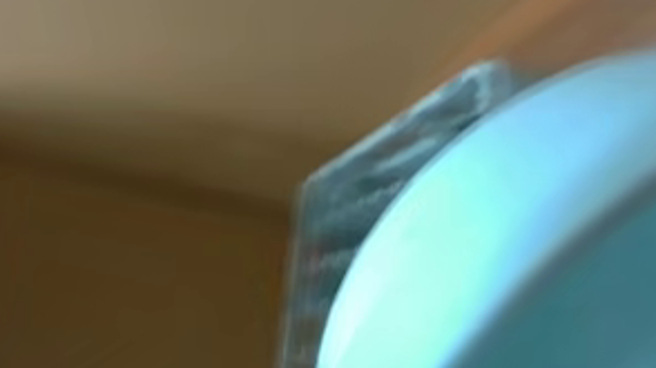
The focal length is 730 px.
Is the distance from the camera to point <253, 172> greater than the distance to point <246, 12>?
Yes

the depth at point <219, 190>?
About 1106 millimetres

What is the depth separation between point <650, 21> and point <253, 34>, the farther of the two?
About 241 millimetres

